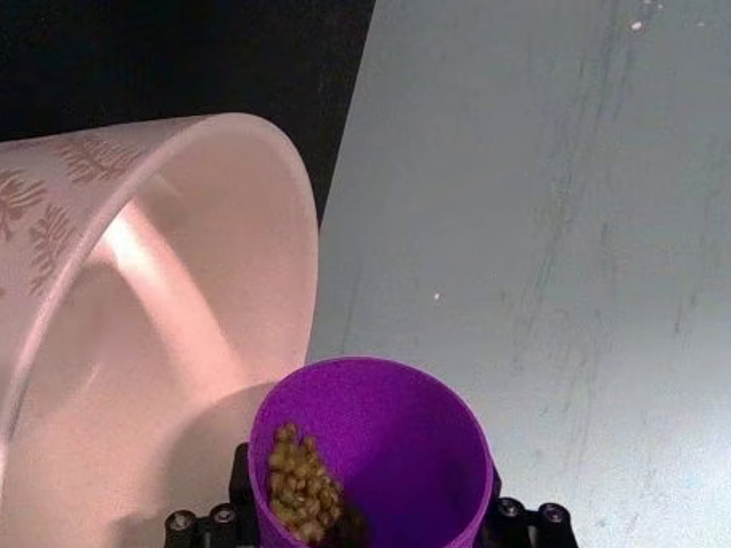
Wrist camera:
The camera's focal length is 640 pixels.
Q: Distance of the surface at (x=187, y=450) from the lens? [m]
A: 0.209 m or so.
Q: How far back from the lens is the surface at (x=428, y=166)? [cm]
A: 71.4 cm from the camera.
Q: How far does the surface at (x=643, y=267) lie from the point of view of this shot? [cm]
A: I'd say 65.8 cm.
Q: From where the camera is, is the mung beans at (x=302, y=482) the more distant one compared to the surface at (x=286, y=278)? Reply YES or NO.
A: NO
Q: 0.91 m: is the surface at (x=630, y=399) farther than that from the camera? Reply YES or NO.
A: NO
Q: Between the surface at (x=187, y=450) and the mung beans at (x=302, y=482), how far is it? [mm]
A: About 65 mm.
